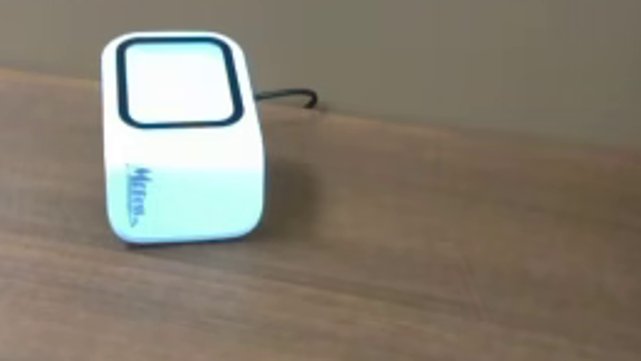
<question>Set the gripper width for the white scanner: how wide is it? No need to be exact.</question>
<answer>86 mm</answer>
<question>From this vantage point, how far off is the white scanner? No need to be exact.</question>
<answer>448 mm</answer>
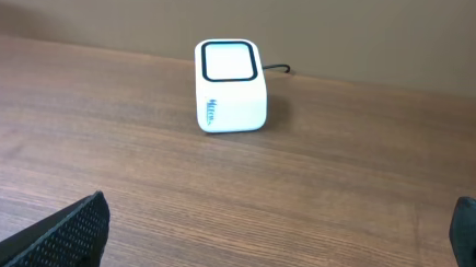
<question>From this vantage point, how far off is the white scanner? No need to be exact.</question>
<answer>449 mm</answer>
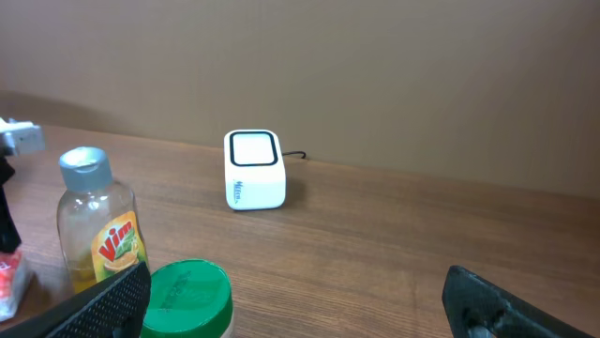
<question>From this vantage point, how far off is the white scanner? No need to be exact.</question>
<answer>448 mm</answer>
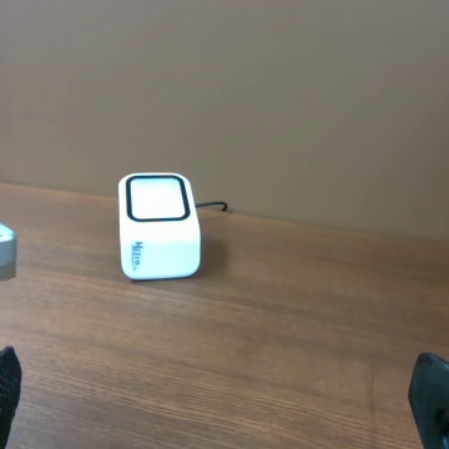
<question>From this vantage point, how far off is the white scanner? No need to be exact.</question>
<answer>449 mm</answer>
